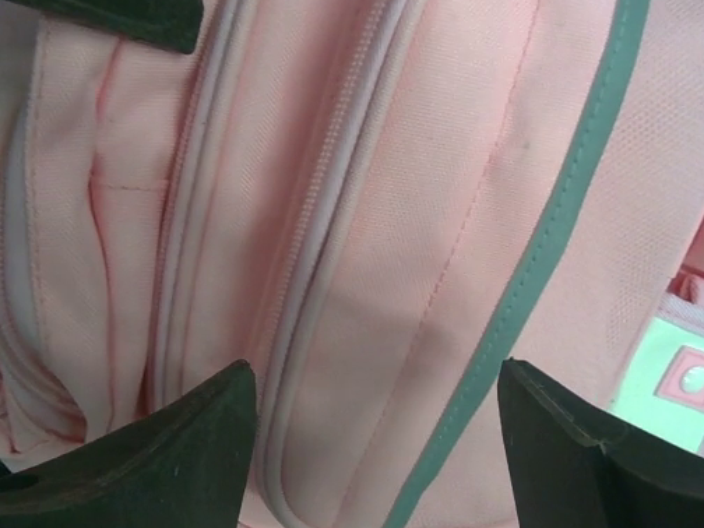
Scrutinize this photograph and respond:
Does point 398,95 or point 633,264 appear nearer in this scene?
point 398,95

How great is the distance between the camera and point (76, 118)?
0.453ft

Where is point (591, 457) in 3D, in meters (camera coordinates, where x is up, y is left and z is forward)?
(-0.027, -0.033, 0.081)

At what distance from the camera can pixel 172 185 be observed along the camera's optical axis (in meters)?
0.150

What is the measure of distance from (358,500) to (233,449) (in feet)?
0.244

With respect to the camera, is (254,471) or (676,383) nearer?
(254,471)

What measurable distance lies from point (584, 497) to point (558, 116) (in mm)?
99

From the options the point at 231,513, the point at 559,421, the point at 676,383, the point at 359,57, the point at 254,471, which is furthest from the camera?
the point at 676,383

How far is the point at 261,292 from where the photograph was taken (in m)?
0.161

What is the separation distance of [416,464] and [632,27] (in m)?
0.134

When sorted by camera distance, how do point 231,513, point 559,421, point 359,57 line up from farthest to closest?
point 359,57, point 231,513, point 559,421

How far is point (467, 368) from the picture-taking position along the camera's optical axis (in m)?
0.167

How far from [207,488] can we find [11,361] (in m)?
0.072

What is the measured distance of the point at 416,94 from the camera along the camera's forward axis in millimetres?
145

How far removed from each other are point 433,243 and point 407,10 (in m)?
0.056

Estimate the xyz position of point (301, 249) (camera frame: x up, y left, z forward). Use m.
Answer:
(0.004, 0.013, 0.153)

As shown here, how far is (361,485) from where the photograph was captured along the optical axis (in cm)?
18.3

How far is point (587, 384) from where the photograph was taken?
20.3cm

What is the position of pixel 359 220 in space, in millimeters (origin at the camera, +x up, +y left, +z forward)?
(11, -2, 154)

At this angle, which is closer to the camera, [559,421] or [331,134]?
[559,421]

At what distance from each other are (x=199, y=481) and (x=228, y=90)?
0.087 m

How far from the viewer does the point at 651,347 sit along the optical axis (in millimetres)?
234

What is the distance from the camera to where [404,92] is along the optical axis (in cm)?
14.6
